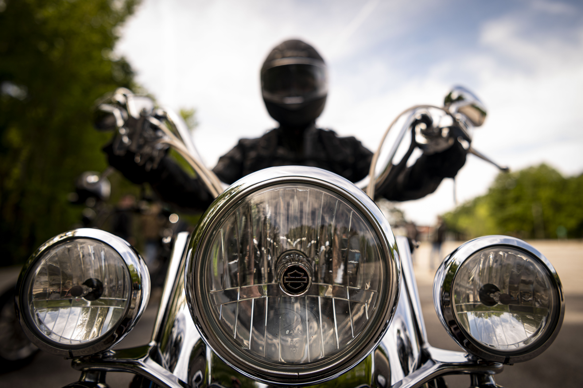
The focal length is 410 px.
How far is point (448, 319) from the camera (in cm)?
73.8
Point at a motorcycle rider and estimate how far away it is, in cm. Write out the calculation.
Pixel: (293, 142)
Edge pixels: (107, 147), (456, 142)
Apparent size = √((456 - 107)² + (147 - 142)²) = 349 px
True size ≈ 113.9 cm
Distance = focal length · true size / apparent size = 410 · 113.9 / 349 = 133.8 cm
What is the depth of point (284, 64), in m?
1.304
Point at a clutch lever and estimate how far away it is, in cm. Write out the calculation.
Pixel: (487, 159)
Edge pixels: (468, 148), (509, 171)
Apparent size = √((509 - 468)² + (171 - 148)²) = 47 px
True size ≈ 11.6 cm
Distance = focal length · true size / apparent size = 410 · 11.6 / 47 = 101.2 cm
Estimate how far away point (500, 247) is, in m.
0.734
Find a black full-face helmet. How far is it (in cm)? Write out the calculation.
Pixel: (294, 83)
Edge pixels: (293, 39), (295, 126)
Apparent size = √((295 - 293)² + (126 - 39)²) = 87 px
True size ≈ 28.0 cm
Distance = focal length · true size / apparent size = 410 · 28.0 / 87 = 132.0 cm
